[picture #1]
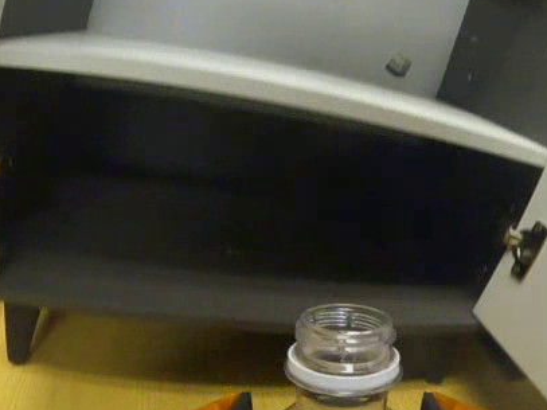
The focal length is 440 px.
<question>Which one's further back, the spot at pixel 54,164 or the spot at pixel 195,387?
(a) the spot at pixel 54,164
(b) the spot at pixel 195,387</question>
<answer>a</answer>
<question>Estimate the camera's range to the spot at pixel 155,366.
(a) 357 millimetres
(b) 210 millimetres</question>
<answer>a</answer>
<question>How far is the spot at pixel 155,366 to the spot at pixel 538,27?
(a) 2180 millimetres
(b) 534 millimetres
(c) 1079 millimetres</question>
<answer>b</answer>
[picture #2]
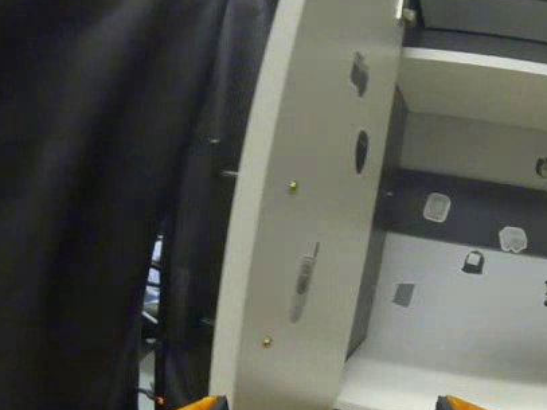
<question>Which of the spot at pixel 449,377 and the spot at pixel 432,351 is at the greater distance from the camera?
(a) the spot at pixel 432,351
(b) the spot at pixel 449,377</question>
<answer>a</answer>
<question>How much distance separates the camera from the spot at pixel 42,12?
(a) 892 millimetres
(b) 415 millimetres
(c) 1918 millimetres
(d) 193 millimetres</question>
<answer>b</answer>
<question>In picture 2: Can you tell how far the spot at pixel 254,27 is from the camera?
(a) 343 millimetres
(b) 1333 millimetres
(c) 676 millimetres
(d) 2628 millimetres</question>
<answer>c</answer>
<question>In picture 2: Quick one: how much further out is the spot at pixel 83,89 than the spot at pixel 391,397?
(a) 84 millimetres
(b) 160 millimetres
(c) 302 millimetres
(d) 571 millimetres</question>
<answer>a</answer>
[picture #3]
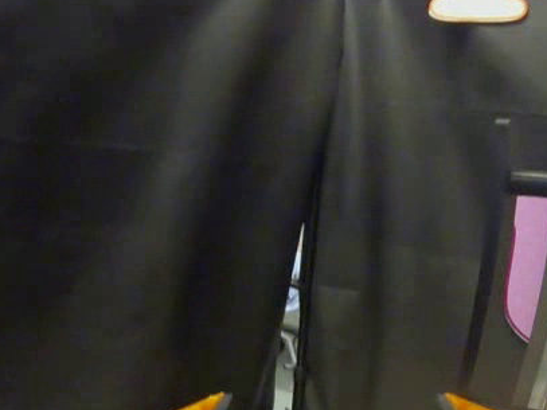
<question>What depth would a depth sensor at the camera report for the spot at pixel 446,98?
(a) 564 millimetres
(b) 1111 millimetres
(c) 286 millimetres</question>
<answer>a</answer>
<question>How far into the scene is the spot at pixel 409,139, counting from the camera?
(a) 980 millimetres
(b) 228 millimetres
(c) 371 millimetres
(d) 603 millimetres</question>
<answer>d</answer>
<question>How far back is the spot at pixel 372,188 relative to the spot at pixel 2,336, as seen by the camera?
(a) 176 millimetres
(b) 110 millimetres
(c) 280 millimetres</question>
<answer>c</answer>
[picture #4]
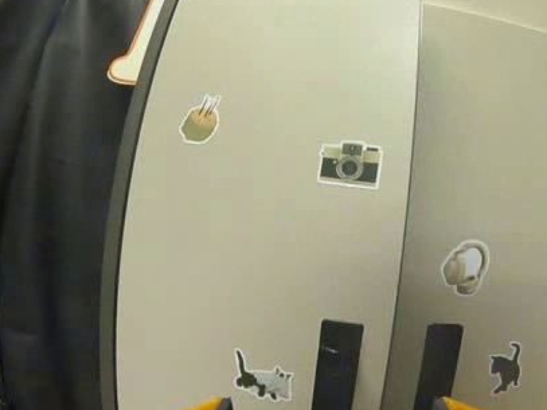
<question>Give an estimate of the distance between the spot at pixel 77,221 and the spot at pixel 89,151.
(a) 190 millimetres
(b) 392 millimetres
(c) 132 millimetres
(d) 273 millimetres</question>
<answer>c</answer>
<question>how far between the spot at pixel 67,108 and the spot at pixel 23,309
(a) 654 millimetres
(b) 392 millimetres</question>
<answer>b</answer>
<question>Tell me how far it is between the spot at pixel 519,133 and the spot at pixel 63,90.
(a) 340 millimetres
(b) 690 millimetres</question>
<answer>b</answer>
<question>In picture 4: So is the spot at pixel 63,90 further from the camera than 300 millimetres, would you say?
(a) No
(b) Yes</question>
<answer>b</answer>
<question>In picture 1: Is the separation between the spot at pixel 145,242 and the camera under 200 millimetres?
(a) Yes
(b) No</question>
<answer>b</answer>
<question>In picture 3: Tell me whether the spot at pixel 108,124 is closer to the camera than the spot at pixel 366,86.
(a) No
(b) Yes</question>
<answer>b</answer>
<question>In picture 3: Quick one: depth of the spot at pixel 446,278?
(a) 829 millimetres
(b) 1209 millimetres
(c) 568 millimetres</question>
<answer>c</answer>
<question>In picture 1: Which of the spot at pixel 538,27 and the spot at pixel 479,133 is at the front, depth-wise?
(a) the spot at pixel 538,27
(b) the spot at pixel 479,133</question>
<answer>b</answer>
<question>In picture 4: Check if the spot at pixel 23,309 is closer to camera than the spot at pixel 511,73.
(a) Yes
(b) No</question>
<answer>b</answer>
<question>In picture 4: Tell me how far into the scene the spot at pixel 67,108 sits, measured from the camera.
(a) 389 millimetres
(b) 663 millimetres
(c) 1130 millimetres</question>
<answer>b</answer>
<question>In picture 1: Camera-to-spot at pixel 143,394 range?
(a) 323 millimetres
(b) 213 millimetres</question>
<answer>a</answer>
